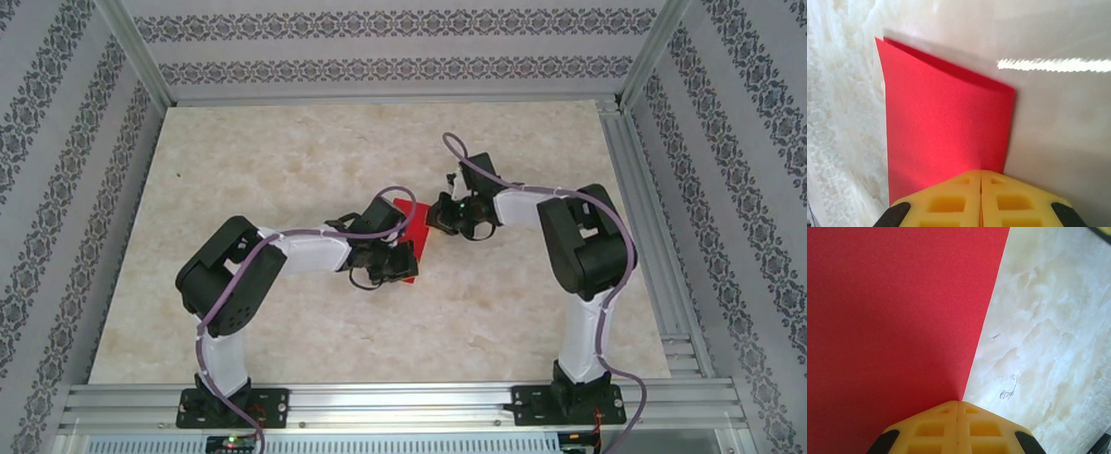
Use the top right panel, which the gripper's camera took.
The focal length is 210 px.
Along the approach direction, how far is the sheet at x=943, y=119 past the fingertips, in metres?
0.019 metres

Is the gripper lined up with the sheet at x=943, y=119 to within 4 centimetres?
yes

